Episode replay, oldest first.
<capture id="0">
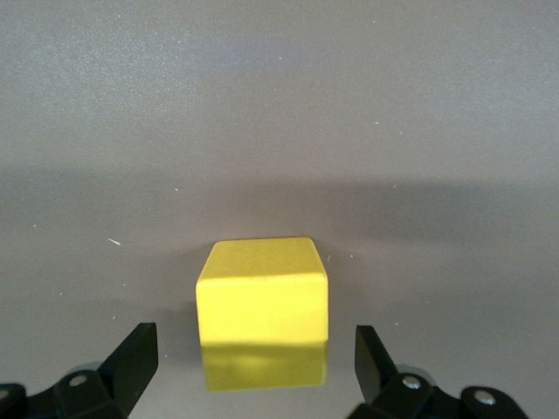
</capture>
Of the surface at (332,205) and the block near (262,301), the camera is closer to the block near (262,301).
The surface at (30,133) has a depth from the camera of 15.8 cm.
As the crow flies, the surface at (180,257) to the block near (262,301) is 6.5 cm.
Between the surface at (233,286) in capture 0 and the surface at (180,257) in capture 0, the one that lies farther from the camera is the surface at (180,257) in capture 0.
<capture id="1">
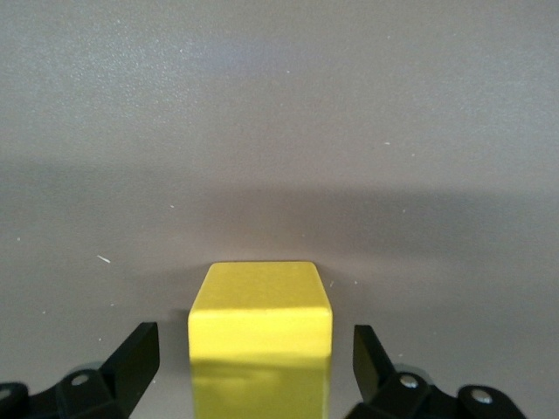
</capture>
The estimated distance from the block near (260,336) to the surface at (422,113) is 11.5 cm.
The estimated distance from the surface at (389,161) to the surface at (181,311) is 12.2 cm.
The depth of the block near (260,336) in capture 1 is 11.7 cm.
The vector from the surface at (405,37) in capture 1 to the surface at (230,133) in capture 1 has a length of 8.5 cm.
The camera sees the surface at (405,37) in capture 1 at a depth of 14.1 cm.
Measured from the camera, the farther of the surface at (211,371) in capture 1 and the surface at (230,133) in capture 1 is the surface at (230,133) in capture 1.
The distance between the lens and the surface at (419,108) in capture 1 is 14.7 cm.
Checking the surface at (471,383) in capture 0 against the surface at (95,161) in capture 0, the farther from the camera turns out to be the surface at (471,383) in capture 0.
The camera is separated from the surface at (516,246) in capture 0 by 17.4 cm.
